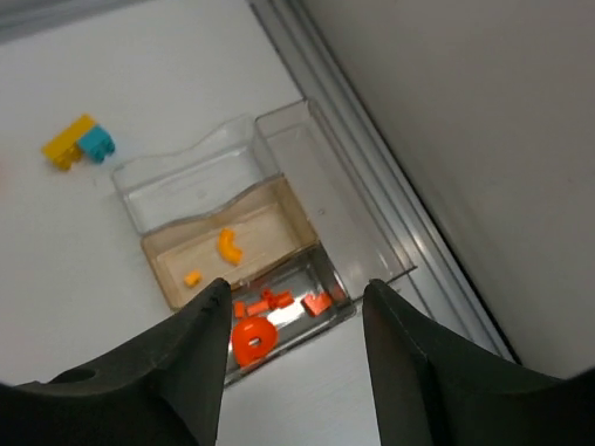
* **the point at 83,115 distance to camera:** 504 mm
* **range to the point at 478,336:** 546 mm
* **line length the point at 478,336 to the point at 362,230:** 188 mm
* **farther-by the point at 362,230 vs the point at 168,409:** 468 mm
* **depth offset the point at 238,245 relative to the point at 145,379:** 446 mm
